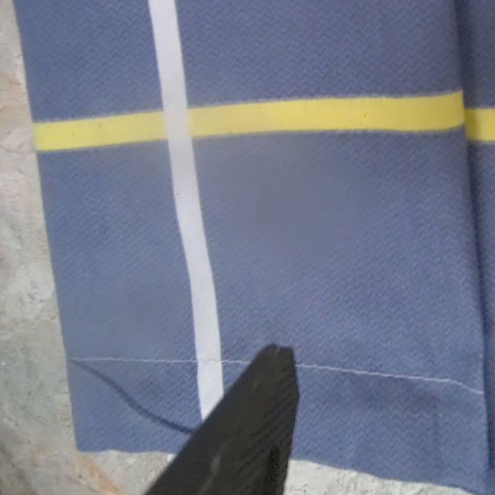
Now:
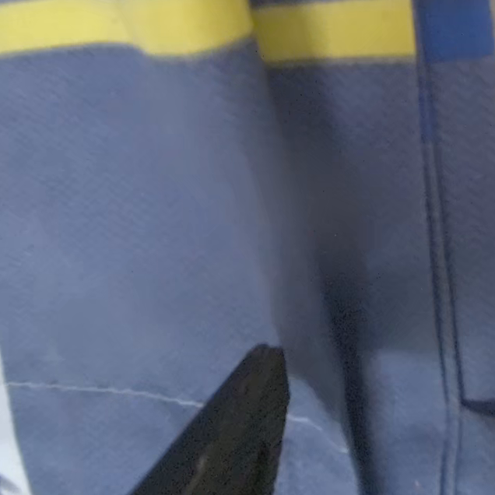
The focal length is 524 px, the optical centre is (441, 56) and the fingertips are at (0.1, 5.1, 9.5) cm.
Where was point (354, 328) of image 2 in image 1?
[486, 317]
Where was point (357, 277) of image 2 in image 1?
[483, 280]
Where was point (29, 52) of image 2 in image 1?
[284, 132]
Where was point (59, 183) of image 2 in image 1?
[288, 216]
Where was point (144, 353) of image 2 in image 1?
[331, 337]
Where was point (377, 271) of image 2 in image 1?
out of view
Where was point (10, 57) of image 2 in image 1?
[271, 134]
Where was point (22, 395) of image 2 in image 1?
[233, 370]
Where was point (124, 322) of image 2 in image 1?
[315, 314]
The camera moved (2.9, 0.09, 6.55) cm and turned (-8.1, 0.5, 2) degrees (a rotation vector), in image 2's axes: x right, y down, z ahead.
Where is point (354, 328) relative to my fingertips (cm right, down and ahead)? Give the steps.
Match in image 1: (486, 317)
Lens distortion: small
Without the rotation = (486, 317) rotated by (8.1, -0.5, -2) degrees = (486, 228)
Shift in x = 486 - 354 = 132 px
Pixels from centre = 486 - 441 = 45 px
Depth = (focal length * move right - pixels from centre * move ahead) / shift = (524 * 2.9 - 45 * 6.55) / 132 = (1519.6 - 294.75) / 132 = 1224.85 / 132 = 9.3 cm
Right of the camera: about -1.5 cm
Down from the camera: about 4.5 cm
From the fingertips = (right, down, depth) - fingertips = (-1.5, 4.5, 9.3) - (0.1, 5.1, 9.5) = (-1.6, -0.6, -0.2) cm
Between the fingers? yes
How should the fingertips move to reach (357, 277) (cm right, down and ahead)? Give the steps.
Match in image 1: (483, 280)
Lens distortion: small
Without the rotation = (483, 280) rotated by (8.1, -0.5, -2) degrees = (483, 195)
Shift in x = 483 - 357 = 126 px
Pixels from centre = 483 - 441 = 42 px
Depth = (focal length * move right - pixels from centre * move ahead) / shift = (524 * 2.9 - 42 * 6.55) / 126 = (1519.6 - 275.1) / 126 = 1244.5 / 126 = 9.9 cm
Right of the camera: about -1.6 cm
Down from the camera: about 3.9 cm
From the fingertips = (right, down, depth) - fingertips = (-1.6, 3.9, 9.9) - (0.1, 5.1, 9.5) = (-1.7, -1.2, 0.4) cm
Between the fingers? maybe
